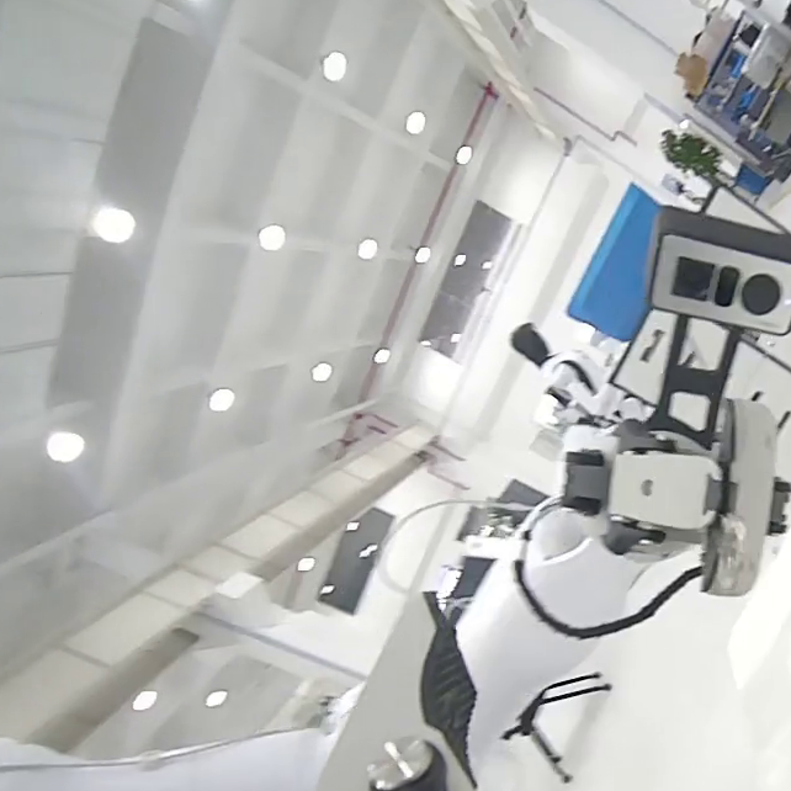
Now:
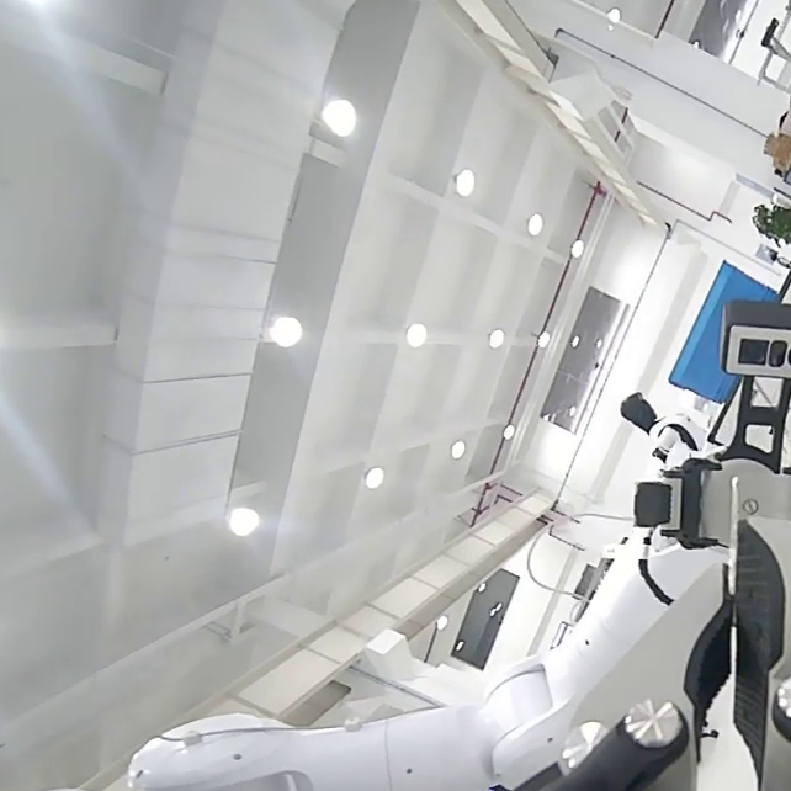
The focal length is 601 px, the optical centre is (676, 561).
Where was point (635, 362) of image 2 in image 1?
[526, 289]
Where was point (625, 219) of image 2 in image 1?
[519, 128]
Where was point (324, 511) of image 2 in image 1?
[160, 438]
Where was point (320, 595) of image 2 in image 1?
[159, 532]
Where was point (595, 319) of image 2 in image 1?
[483, 237]
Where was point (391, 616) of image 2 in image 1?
[244, 557]
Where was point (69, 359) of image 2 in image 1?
out of view
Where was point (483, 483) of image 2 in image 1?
[352, 412]
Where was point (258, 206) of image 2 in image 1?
[79, 70]
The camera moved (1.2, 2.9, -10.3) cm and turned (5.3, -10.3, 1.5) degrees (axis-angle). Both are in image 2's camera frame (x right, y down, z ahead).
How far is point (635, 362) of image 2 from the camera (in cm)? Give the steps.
Match in image 1: (526, 289)
Lens distortion: small
With the camera's turn undone = (526, 289) rotated by (-5.3, 10.3, -1.5) degrees = (634, 362)
Parallax in x = 634 - 635 = -1 px, too small to triangulate
Depth: about 581.0 cm
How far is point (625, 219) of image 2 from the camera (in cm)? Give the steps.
Match in image 1: (519, 128)
Lens distortion: too large to triangulate
Depth: about 564.8 cm
